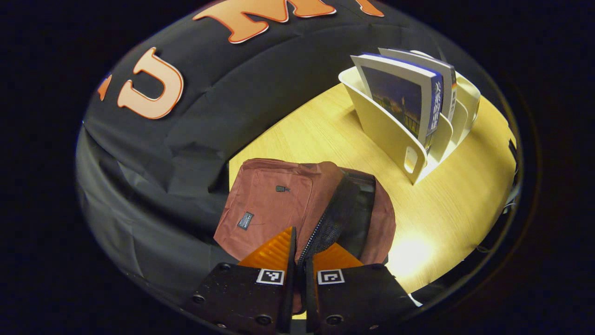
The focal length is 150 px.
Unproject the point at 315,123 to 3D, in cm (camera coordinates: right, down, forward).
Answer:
(6.3, -18.2, 48.1)

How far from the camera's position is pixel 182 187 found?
1.755ft

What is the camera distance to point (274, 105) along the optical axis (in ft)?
1.652

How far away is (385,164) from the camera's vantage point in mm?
299

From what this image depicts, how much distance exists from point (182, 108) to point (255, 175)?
40.8 cm

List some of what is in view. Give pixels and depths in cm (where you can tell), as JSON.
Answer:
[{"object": "cream bookshelf", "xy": [391, 139], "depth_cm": 23.4}, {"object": "maroon schoolbag", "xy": [267, 209], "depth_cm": 33.1}, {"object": "bag", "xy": [360, 218]}, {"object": "blue book", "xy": [399, 99], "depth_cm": 16.6}, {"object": "wooden table", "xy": [460, 195]}]

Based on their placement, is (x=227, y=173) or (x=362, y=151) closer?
(x=362, y=151)

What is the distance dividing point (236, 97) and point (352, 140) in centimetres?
40.1

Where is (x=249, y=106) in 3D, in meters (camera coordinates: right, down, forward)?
(-0.170, -0.258, 0.466)

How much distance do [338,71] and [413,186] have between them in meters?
0.525

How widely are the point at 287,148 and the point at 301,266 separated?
0.446m

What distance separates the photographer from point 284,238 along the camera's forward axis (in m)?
0.114

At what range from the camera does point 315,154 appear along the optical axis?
1.368 feet

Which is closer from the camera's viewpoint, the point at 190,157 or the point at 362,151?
the point at 362,151

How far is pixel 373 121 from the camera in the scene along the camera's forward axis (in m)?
0.258

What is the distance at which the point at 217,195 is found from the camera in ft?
1.983

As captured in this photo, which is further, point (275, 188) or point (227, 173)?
point (227, 173)

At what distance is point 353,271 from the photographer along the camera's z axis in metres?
0.061
